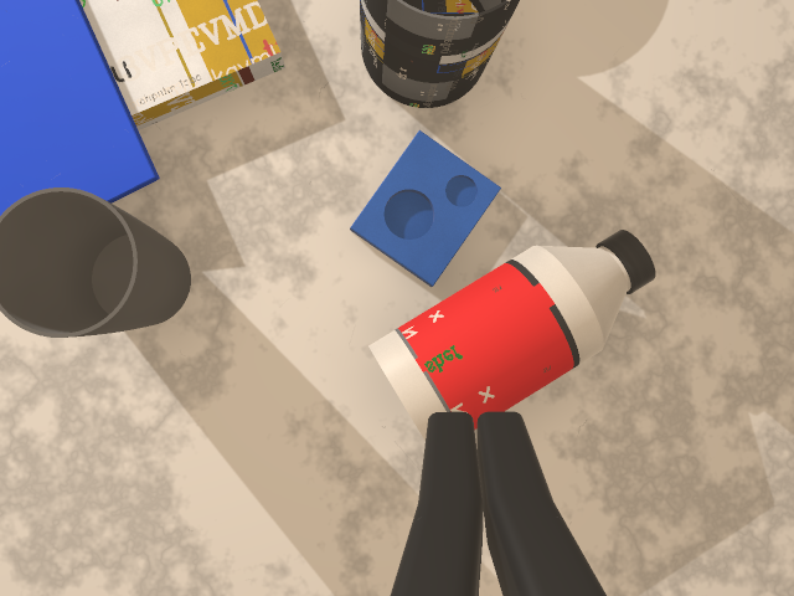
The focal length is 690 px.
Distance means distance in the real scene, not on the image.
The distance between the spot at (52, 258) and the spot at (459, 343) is 0.188 m.
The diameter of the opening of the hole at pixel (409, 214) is 0.027 m.
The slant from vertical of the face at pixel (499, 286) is 39°.
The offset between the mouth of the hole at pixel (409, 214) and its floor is 0.007 m.
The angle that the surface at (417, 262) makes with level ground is 0°.
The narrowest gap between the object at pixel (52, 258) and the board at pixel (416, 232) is 0.086 m.
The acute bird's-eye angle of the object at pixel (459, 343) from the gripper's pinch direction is 30°.
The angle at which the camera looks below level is 86°.
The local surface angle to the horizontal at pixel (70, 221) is 88°.
